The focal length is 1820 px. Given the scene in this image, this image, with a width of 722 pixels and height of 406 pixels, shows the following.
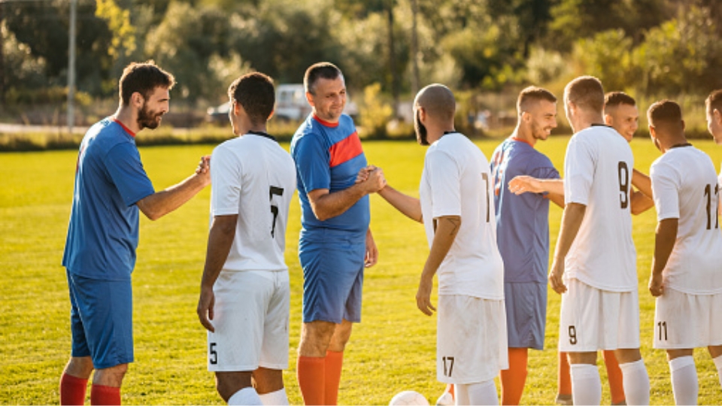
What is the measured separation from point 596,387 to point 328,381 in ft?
7.67

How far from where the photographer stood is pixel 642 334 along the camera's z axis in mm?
19422

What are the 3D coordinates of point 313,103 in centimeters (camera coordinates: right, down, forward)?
(-33, -69, 1254)

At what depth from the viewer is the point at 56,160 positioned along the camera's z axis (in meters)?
68.8

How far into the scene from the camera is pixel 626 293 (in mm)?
11703

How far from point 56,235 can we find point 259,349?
2572cm

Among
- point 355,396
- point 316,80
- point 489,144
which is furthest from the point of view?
point 489,144

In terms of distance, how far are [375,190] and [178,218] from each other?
30.6m

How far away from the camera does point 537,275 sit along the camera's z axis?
13133 millimetres

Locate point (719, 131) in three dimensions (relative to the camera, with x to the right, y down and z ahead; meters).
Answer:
(2.62, -0.52, 13.30)

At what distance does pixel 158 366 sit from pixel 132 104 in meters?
6.39

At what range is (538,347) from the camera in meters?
12.9

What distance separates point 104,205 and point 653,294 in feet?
12.7

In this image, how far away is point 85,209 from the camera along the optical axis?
10914mm

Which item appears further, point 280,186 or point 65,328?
point 65,328

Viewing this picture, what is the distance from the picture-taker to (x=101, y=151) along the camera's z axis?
426 inches

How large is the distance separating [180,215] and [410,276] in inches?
625

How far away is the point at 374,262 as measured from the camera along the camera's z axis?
14.0m

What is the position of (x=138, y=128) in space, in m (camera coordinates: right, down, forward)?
(-1.39, -0.46, 11.40)

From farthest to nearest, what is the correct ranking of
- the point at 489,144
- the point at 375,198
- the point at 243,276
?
the point at 489,144
the point at 375,198
the point at 243,276

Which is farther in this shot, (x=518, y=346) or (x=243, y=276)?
(x=518, y=346)

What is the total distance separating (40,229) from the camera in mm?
37312

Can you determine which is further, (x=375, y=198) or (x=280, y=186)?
(x=375, y=198)
